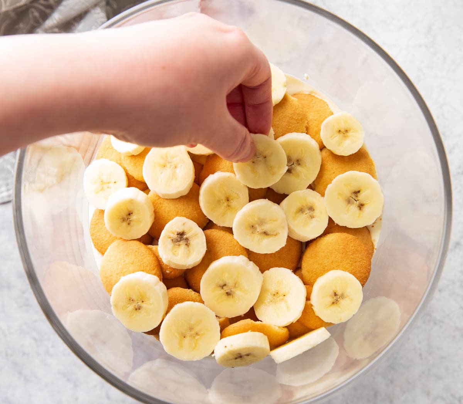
In reality, the banana slice at (231, 286) is three centimetres wide.
From one end to the other, the golden brown cookie at (336, 257) is roughly four centimetres.
The golden brown cookie at (336, 257) and the banana slice at (231, 286) are six centimetres apart.
